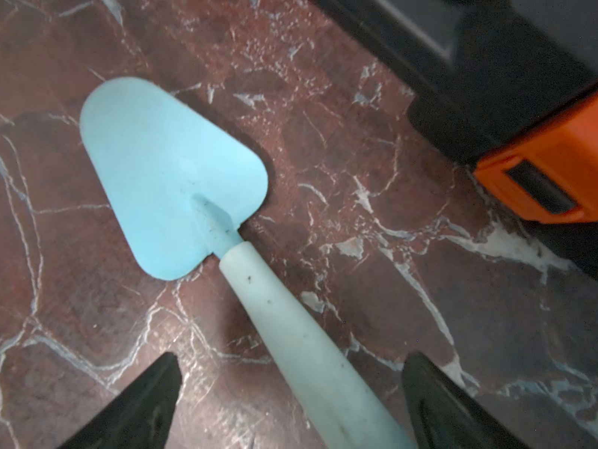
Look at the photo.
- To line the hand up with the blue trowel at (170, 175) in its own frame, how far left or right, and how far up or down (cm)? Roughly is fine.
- left: 6 cm, then up: 5 cm
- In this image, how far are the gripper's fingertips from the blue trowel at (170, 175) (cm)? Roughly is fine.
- 10 cm
